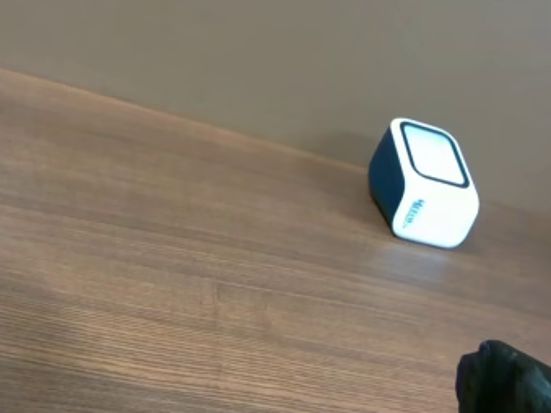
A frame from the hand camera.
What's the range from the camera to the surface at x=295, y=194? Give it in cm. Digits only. 55.9
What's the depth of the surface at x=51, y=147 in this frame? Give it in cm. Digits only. 46.3
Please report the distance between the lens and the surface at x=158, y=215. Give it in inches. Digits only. 17.3
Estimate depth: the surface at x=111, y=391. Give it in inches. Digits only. 11.3
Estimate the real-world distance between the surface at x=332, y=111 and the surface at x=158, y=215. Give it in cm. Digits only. 29.4
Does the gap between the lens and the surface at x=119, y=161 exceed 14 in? yes
